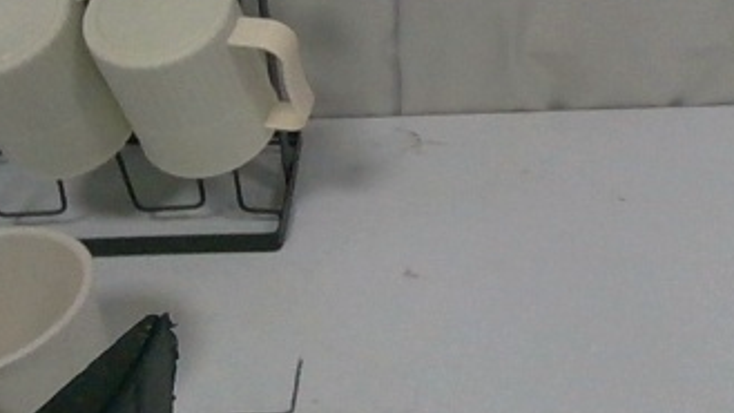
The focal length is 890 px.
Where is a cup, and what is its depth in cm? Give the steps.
Position in the image: (172, 43)
Opposite edges: (121, 101), (267, 20)
Span in the image = √((267 - 121)² + (101 - 20)²) = 167 px
True span ≈ 8.2 cm
Distance = focal length · true span / span in the image = 890 · 8.2 / 167 = 43.7 cm
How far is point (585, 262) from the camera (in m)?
0.51
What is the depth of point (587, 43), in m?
0.61
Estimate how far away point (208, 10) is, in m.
0.43
